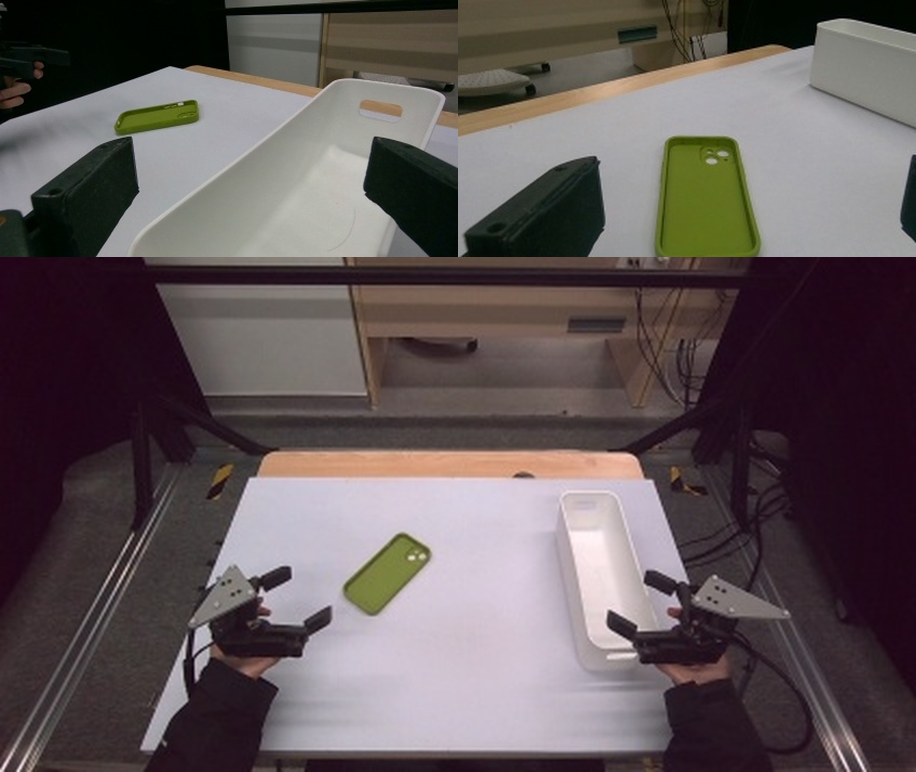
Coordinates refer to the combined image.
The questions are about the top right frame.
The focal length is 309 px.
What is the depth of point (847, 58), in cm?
42.9
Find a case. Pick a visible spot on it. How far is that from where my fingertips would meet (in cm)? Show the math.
Where the fingertips would meet: pixel (745, 168), depth ~ 11.4 cm
Case: pixel (706, 199), depth ~ 26.7 cm
Ahead = object depth - fingertip depth = 26.7 - 11.4 = 15.3 cm
Right of the fingertips ~ -2.1 cm
Down from the fingertips ~ 3.7 cm
Total distance = sqrt(ahead**2 + right**2 + down**2) = sqrt(15.3**2 + (-2.1)**2 + 3.7**2) = 15.9 cm
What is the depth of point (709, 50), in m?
1.91
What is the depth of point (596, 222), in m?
0.08
